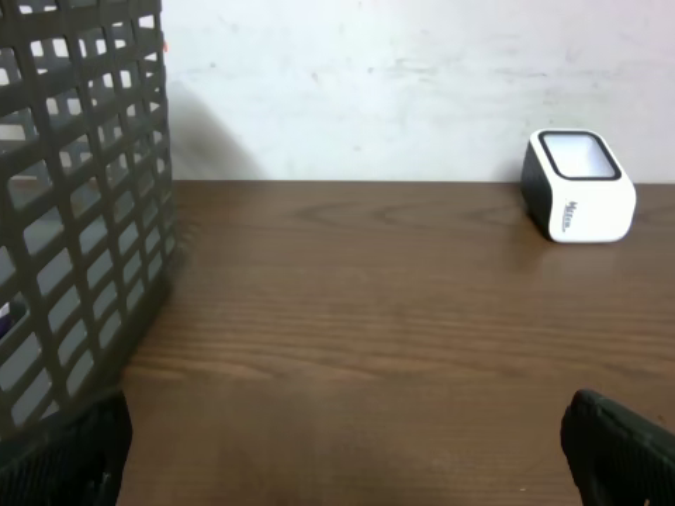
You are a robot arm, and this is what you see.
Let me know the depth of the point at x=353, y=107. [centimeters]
The point at x=353, y=107 sits about 55.9 cm away.
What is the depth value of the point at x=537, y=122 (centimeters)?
Looks like 57.1 cm.
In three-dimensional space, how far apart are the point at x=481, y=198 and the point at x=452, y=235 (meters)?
About 0.107 m.
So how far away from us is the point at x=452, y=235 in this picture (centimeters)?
Looks like 49.4 cm.
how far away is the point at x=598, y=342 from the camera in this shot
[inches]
I'd say 13.9 in.
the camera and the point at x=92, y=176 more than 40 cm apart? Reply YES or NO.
NO
